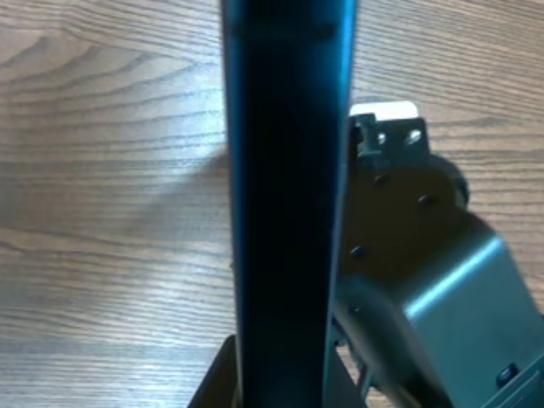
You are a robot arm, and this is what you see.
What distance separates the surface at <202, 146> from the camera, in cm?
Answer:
Approx. 36 centimetres
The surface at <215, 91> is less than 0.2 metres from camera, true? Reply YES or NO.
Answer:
NO
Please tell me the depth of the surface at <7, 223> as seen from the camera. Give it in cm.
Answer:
Approx. 34 centimetres
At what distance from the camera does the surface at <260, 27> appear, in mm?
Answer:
Approx. 45 millimetres
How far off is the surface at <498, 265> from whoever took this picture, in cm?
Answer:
Approx. 15 centimetres
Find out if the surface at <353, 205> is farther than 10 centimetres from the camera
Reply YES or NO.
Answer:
YES
